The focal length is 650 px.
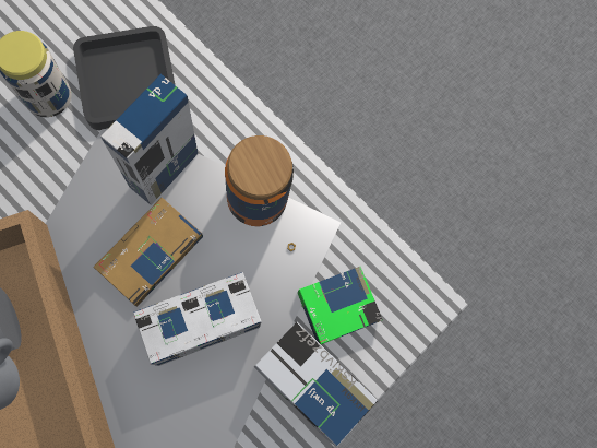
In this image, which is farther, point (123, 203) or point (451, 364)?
point (451, 364)

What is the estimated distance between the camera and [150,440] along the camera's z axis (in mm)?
753

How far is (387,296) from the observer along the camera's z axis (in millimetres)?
820

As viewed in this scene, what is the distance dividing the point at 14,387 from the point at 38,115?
344mm

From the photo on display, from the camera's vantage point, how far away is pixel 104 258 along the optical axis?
77.7cm

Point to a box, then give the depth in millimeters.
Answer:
(339, 305), 780 millimeters

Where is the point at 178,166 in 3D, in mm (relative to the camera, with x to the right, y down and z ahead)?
(-149, -71, 805)

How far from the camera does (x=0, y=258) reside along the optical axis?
0.78m

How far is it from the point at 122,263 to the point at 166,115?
21.1 centimetres

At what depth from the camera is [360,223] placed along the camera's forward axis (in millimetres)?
839

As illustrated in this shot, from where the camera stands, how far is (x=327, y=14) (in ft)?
6.29

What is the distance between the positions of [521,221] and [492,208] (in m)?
0.09

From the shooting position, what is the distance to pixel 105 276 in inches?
30.38

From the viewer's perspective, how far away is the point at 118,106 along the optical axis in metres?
0.84

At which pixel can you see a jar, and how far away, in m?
(32, 73), 0.728 m

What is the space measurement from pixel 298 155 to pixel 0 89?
15.67 inches

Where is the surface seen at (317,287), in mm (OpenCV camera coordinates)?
(22, 76, 782)
